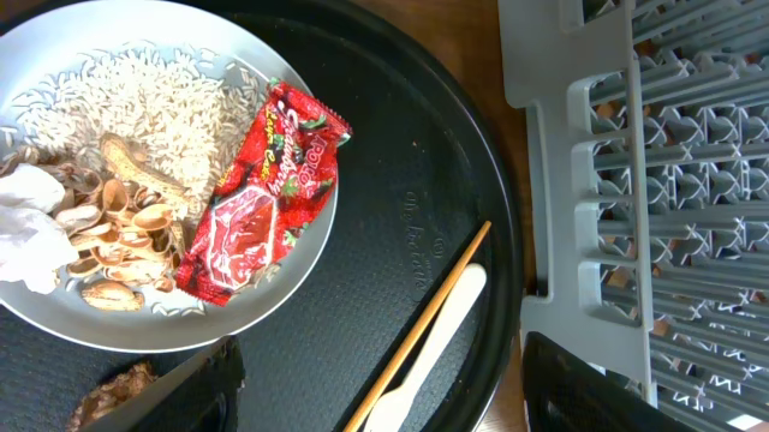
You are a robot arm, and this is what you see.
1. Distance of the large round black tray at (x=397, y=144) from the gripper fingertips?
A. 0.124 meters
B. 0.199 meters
B
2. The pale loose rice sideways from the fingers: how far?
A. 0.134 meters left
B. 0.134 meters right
A
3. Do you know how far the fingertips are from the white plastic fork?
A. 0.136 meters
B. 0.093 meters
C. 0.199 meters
C
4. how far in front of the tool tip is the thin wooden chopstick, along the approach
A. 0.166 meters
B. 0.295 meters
A
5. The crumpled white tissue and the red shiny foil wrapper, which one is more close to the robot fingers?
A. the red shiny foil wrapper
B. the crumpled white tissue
A
